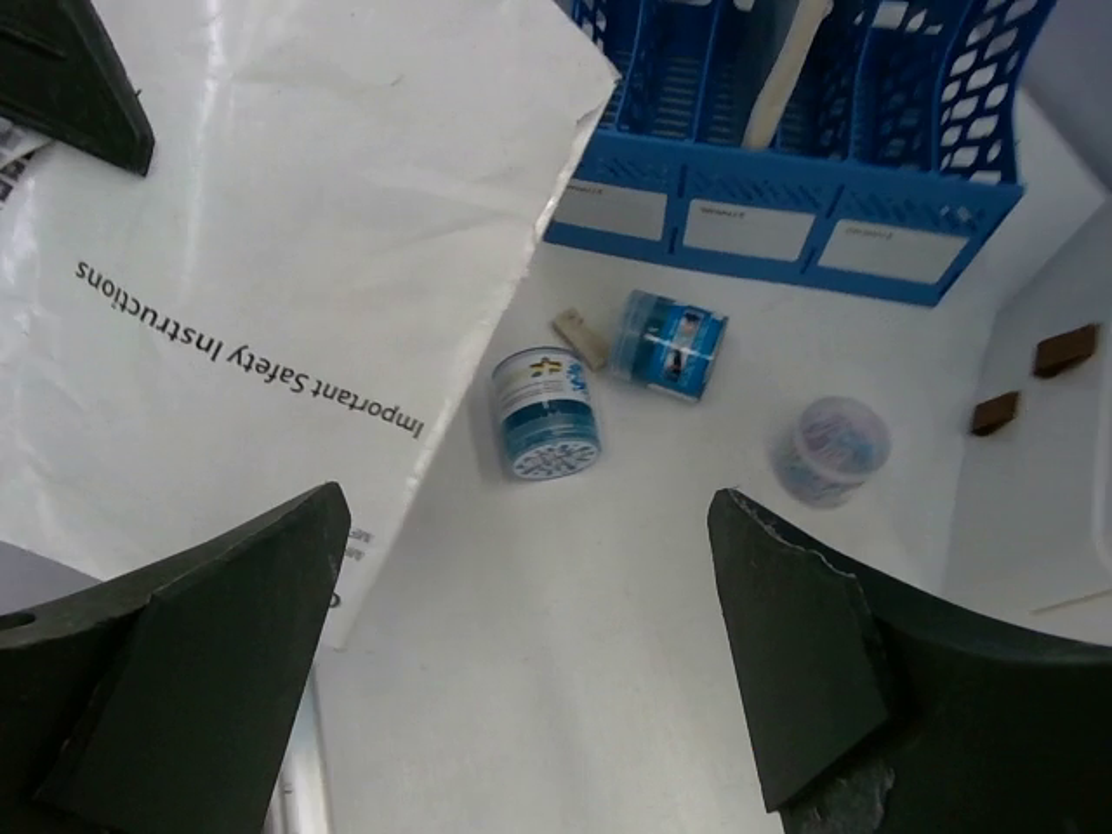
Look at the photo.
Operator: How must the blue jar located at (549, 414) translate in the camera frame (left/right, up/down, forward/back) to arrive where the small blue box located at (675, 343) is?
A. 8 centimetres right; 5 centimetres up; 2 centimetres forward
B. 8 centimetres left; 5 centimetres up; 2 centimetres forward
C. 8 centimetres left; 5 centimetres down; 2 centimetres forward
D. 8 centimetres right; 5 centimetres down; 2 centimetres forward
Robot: A. 8 centimetres right; 5 centimetres up; 2 centimetres forward
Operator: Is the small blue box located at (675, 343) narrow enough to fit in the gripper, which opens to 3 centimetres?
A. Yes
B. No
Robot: B. No
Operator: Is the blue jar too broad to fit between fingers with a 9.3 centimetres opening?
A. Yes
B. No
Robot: B. No
